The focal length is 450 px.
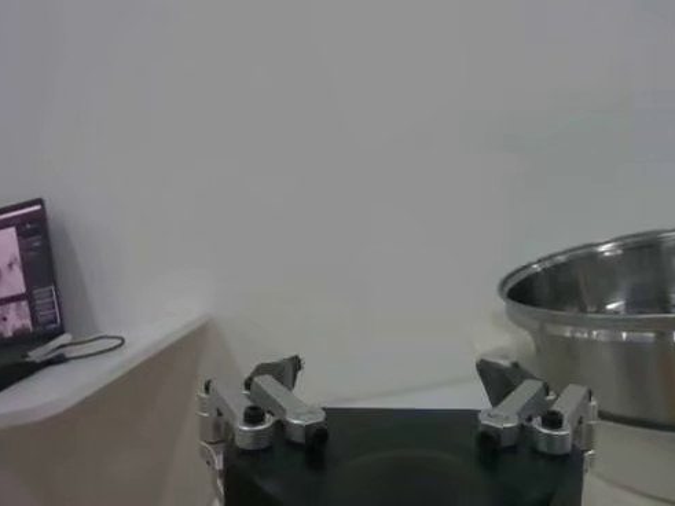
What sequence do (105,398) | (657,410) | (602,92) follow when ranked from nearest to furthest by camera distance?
(657,410) < (602,92) < (105,398)

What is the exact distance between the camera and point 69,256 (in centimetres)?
84.6

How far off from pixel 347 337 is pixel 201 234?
1.006ft

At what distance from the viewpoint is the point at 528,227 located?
0.69 m

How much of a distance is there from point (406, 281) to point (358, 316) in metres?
0.10

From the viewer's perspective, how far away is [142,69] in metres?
0.78

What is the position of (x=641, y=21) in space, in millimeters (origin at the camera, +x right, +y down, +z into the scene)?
(428, -326, 600)

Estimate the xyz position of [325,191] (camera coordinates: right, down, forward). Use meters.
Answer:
(-0.019, -0.100, 0.751)

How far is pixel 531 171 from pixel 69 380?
678 millimetres

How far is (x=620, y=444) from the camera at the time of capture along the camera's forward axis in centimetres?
28.2

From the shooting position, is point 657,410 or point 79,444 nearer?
point 657,410

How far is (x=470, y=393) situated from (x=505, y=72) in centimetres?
49.5

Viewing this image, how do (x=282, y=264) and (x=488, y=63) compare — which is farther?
(x=282, y=264)

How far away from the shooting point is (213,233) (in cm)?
79.4

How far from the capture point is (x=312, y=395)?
0.80 m

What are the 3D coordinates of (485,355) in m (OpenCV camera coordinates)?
(0.114, 0.078, 0.338)

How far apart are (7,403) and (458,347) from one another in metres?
0.60

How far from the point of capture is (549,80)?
2.139 ft

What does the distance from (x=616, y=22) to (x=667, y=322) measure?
1.843 feet

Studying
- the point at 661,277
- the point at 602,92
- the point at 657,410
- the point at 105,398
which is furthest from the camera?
the point at 105,398

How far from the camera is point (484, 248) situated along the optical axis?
0.71 meters

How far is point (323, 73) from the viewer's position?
0.73 meters

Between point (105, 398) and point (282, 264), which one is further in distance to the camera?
point (105, 398)
